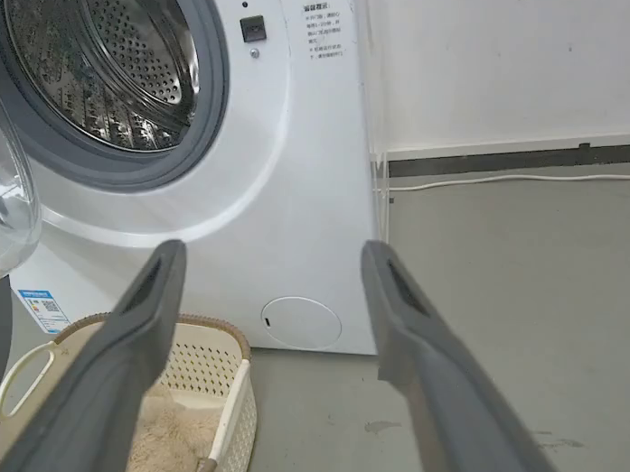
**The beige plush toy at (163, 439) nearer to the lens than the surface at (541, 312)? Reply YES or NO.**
YES

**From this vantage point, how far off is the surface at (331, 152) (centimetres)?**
around 45.6 cm

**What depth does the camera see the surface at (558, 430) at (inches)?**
around 22.5 in

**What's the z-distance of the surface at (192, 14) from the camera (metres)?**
around 0.406 m

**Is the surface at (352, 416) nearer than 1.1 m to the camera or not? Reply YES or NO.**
YES

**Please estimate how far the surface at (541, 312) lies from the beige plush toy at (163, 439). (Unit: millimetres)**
around 574 mm

